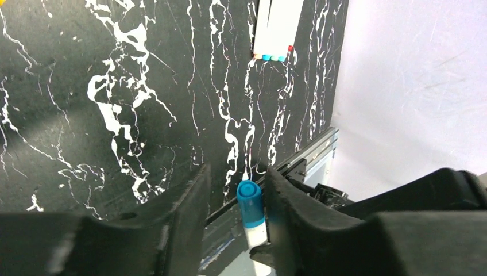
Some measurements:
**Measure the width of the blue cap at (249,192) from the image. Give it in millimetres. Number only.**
12

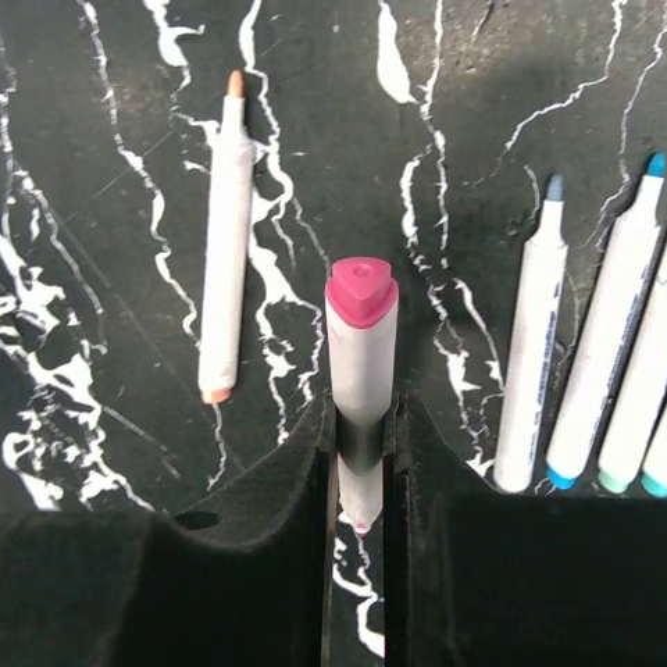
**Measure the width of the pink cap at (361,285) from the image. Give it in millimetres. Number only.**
13

